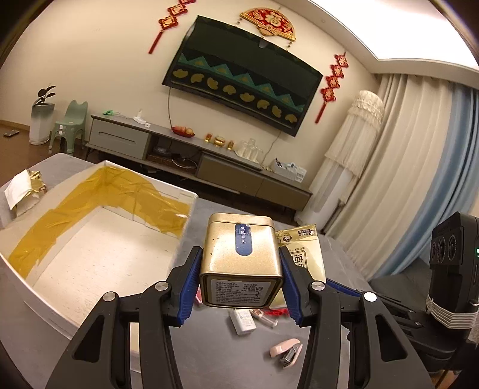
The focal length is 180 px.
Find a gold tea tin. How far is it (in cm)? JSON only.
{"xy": [239, 256], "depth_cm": 9.8}
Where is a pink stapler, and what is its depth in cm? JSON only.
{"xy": [286, 350], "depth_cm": 22.0}
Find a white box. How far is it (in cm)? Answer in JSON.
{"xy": [98, 247], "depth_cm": 26.4}
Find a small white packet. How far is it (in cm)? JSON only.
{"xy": [242, 320], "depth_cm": 25.7}
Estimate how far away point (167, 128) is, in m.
1.576
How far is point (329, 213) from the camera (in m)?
1.900
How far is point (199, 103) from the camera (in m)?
1.552
